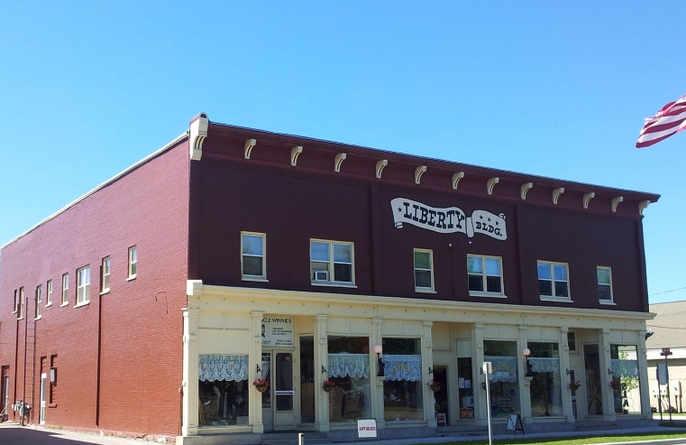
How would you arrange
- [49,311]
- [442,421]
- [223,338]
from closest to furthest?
[223,338]
[442,421]
[49,311]

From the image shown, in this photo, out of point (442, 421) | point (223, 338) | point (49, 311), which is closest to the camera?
point (223, 338)

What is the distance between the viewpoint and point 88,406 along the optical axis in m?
32.3

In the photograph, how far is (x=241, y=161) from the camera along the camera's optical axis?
89.8 ft

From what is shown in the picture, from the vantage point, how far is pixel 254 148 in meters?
27.6

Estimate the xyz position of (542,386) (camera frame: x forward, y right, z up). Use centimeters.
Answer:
(3357, 813, -670)

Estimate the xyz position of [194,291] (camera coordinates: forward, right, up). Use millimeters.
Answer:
(25085, -4588, -2113)

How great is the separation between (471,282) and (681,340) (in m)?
26.2

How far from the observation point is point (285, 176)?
28392mm

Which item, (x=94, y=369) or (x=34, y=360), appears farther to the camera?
(x=34, y=360)

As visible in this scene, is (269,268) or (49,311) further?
(49,311)

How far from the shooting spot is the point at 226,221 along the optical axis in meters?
26.9

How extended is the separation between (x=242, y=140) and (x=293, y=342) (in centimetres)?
722

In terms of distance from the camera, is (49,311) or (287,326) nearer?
(287,326)

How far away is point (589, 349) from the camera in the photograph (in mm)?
35970

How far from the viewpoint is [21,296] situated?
42.3 m

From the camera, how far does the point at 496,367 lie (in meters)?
32.3

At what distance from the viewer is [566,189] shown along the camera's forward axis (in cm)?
3553

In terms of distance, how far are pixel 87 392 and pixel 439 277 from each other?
14.7 metres

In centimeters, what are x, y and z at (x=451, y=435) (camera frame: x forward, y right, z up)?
(2965, 391, -769)

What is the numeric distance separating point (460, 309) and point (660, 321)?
31.2 meters

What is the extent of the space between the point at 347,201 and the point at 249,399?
802cm

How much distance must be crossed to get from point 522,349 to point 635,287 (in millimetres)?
7914
